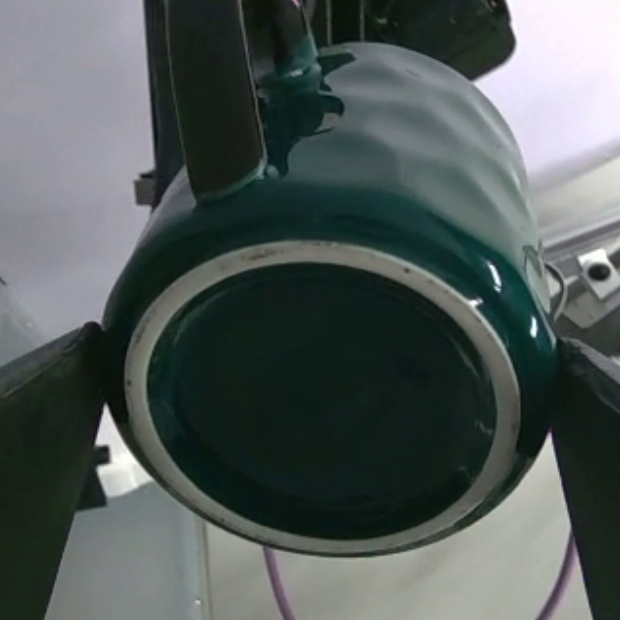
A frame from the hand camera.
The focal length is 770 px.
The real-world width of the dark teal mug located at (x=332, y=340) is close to 2.7 in.
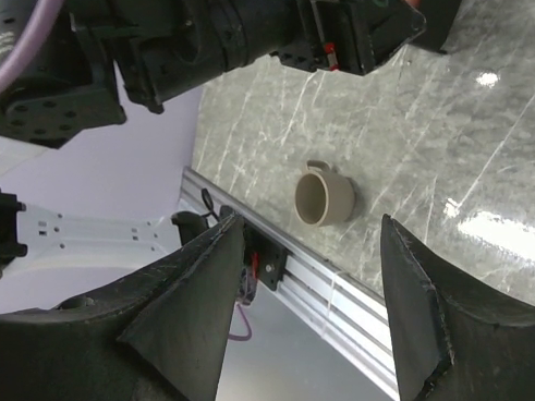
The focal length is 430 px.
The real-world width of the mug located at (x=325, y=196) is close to 2.9 in.
